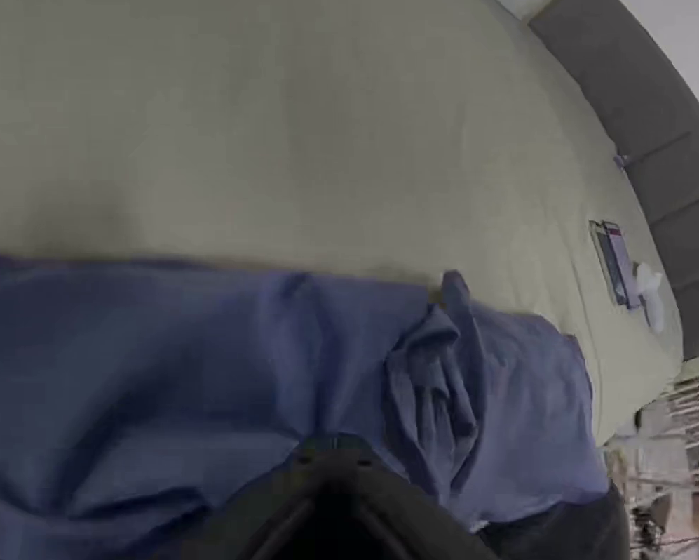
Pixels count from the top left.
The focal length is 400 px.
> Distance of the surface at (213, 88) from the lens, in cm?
Looks like 21.6 centimeters.
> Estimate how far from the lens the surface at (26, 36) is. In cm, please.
Estimated at 14.8 centimeters.
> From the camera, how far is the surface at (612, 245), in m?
Estimated at 0.598 meters.
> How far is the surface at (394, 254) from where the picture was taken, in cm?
Its depth is about 25.7 centimeters.
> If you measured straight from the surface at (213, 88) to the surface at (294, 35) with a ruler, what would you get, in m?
I get 0.113 meters.
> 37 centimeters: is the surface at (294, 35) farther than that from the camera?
No.
